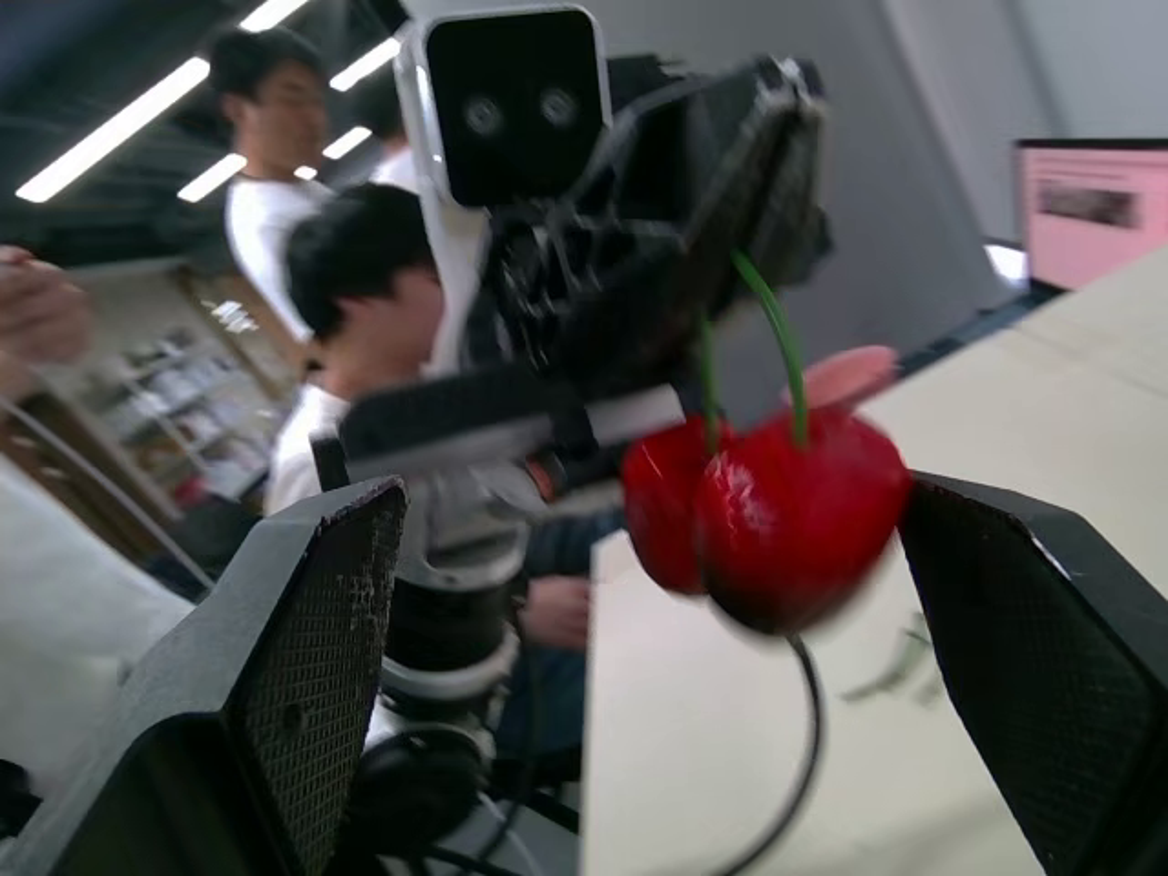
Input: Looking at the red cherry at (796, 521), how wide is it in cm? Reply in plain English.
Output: For the red cherry at (796, 521), the width is 2.3 cm.
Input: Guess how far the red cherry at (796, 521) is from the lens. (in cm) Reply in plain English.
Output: In this image, the depth of the red cherry at (796, 521) is roughly 8.6 cm.
